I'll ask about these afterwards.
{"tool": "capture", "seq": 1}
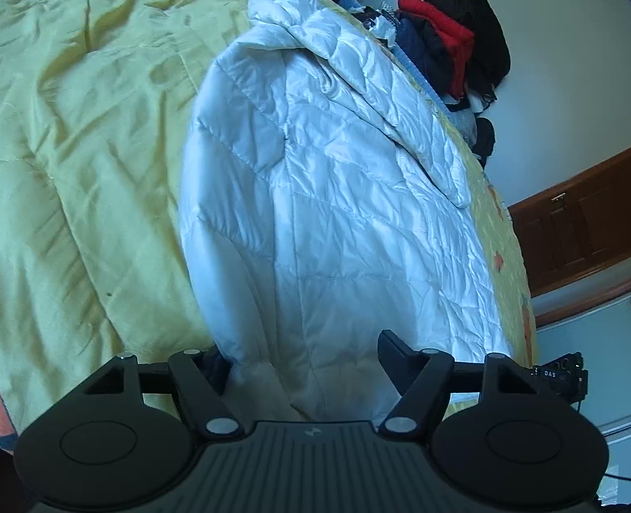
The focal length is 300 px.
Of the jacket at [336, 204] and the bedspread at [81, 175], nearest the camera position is the bedspread.
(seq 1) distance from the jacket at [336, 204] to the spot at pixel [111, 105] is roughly 6.8 in
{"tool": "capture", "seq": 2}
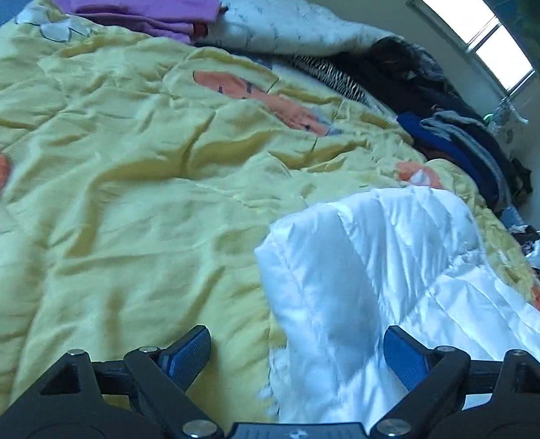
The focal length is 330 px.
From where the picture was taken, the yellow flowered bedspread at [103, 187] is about 6.8 in away.
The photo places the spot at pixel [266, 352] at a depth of 6.1 in.
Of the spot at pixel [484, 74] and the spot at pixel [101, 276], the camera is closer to the spot at pixel [101, 276].
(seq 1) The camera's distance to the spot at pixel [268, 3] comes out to 9.4 in.
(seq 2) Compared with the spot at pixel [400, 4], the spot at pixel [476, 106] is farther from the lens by 16.9 in.
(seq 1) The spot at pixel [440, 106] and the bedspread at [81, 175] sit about 39.9 in from each other.
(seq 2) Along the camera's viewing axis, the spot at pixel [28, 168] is 6.2 in out.
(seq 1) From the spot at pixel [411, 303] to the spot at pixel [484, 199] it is 27.0 in.
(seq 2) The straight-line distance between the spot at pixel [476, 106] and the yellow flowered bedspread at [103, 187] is 97.8 in.
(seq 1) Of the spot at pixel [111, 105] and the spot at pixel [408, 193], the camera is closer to the spot at pixel [111, 105].
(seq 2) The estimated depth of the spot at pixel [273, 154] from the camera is 11.8 in.
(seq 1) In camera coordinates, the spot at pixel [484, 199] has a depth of 30.3 in.
